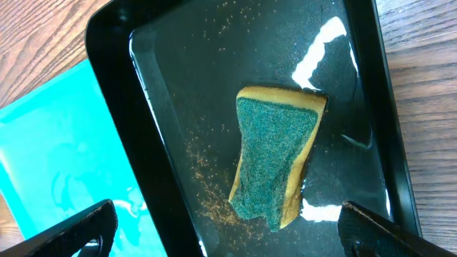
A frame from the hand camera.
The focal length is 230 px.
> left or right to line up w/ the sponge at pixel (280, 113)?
Right
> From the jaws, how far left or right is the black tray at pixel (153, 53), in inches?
Left by 2.5 inches
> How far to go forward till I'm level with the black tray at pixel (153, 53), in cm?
Approximately 13.4 centimeters
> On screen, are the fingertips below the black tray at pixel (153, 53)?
Yes
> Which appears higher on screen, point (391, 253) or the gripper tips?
The gripper tips
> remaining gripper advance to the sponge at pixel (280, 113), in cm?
Approximately 5.4 centimeters
